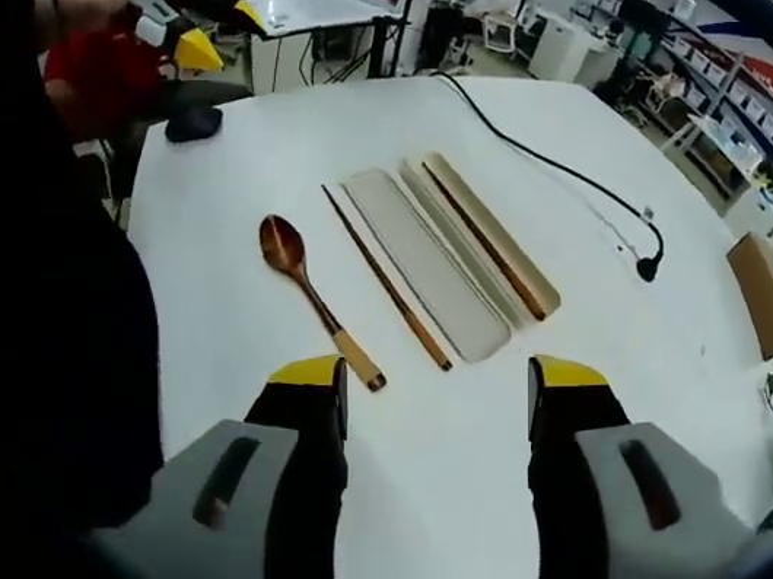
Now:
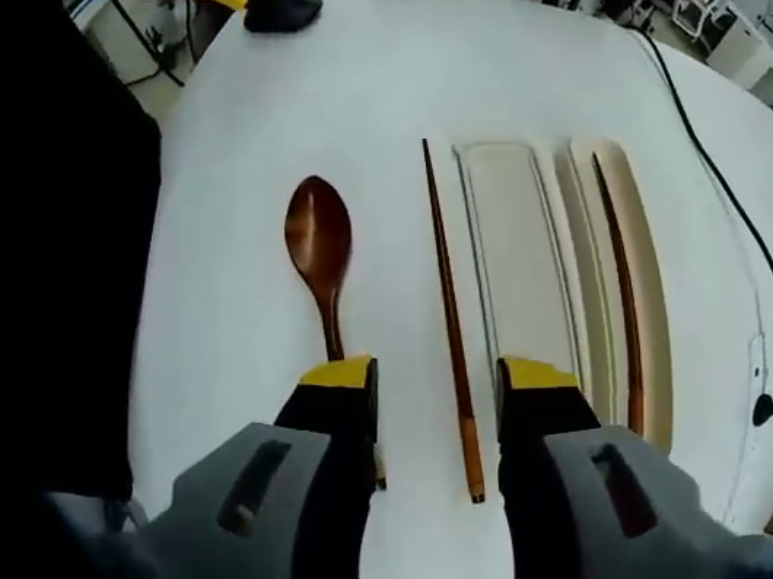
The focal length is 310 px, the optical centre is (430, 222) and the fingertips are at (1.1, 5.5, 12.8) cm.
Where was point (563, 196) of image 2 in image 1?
[412, 190]
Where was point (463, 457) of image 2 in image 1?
[419, 340]
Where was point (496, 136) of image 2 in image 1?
[360, 169]
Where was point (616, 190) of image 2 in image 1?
[443, 177]
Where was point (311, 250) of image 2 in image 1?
[285, 255]
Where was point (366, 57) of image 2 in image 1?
[267, 145]
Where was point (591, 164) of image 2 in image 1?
[423, 169]
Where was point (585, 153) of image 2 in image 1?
[417, 164]
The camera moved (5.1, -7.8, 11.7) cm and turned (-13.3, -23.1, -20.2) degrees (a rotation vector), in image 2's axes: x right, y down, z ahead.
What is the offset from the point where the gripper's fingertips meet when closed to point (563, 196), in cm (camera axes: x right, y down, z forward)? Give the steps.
In image 1: (412, 190)
Lens distortion: small
Without the rotation = (412, 190) rotated by (13.3, 23.1, 20.2) degrees = (570, 129)
Parallax in y = 129 - 196 = -67 px
Pixels from centre = 129 - 222 = -93 px
Depth = (focal length · move down - pixels from centre · move ahead) / parallax = (310 · (-7.8) - (-93) · 11.7) / (-67) = (-2418 - (-1088.1)) / (-67) = -1329.9 / (-67) = 19.8 cm
Right of the camera ≈ 9.2 cm
Down from the camera ≈ -1.8 cm
From the fingertips = (right, down, depth) - fingertips = (9.2, -1.8, 19.8) - (1.1, 5.5, 12.8) = (8.1, -7.3, 7.0) cm
Is that point where the fingertips would close? no
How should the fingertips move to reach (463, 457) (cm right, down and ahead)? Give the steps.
In image 1: (419, 340)
Lens distortion: too large to triangulate
Estimated depth ≈ 13.4 cm
Right of the camera ≈ 1.8 cm
Down from the camera ≈ 13.0 cm
From the fingertips = (right, down, depth) - fingertips = (1.8, 13.0, 13.4) - (1.1, 5.5, 12.8) = (0.7, 7.5, 0.6) cm
Is that point where the fingertips would close? no
